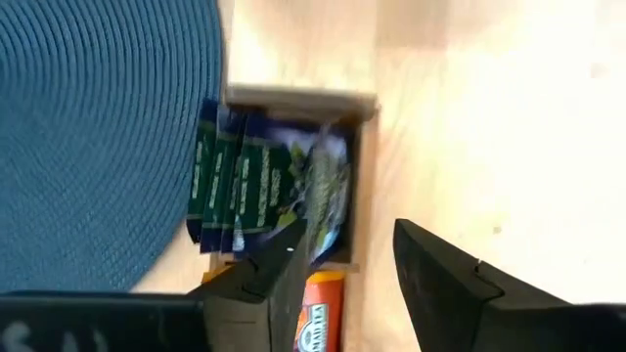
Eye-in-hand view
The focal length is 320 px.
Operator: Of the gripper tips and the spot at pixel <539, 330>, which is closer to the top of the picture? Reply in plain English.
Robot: The gripper tips are closer to the top edge than the spot at pixel <539, 330>.
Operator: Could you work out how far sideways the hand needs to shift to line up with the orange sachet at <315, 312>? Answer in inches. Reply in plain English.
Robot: I need to move sideways to line up with the orange sachet at <315, 312>, and the move is 0.4in left.
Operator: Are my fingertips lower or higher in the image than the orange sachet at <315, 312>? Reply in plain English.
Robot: In the image, the fingertips appear higher than the orange sachet at <315, 312>.
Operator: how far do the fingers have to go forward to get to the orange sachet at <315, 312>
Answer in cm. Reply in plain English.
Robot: Measured along the approach axis, the fingertips are short of the orange sachet at <315, 312> by 3.5cm.
